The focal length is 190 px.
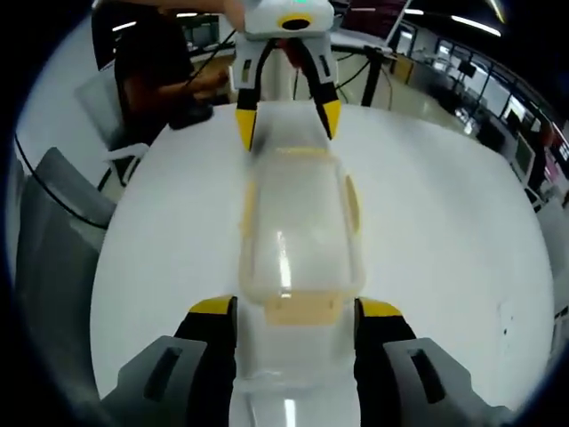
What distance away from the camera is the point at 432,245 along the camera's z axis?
0.573 feet

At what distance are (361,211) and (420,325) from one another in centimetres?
13.9

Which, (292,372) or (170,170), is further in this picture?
(170,170)

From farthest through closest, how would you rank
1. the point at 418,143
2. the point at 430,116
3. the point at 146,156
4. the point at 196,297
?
the point at 430,116
the point at 418,143
the point at 146,156
the point at 196,297

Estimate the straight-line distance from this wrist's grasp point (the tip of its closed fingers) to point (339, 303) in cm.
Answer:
3.8

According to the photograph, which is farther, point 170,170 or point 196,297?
point 170,170

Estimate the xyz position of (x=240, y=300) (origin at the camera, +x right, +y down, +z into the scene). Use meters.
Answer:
(-0.044, 0.071, 0.145)

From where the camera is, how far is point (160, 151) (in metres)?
0.26

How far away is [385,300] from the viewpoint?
14.6 centimetres

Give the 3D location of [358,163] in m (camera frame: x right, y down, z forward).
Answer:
(0.090, -0.073, 0.240)

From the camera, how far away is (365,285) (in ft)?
0.51

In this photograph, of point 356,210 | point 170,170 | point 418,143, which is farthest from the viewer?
point 418,143

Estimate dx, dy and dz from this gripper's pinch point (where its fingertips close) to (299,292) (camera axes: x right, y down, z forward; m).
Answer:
(-0.006, 0.008, 0.023)

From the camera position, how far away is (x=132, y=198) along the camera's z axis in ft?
0.66

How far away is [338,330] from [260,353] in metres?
0.07

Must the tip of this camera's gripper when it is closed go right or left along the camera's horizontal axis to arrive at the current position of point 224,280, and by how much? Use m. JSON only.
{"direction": "left", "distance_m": 0.072}

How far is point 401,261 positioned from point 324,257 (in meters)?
0.08

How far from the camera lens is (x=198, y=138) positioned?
0.883 ft

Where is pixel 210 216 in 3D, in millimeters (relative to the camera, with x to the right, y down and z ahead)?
(-88, 0, 189)

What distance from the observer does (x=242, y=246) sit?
0.17 metres

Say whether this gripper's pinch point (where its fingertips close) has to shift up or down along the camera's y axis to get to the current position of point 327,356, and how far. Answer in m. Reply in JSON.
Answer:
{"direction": "down", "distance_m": 0.058}

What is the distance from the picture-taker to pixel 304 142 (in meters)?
0.26

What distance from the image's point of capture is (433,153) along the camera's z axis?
0.28 m

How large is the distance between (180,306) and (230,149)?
0.21 meters

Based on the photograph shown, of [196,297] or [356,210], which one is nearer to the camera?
[196,297]

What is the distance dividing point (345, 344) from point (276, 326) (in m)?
0.06

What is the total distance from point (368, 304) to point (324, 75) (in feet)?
0.69
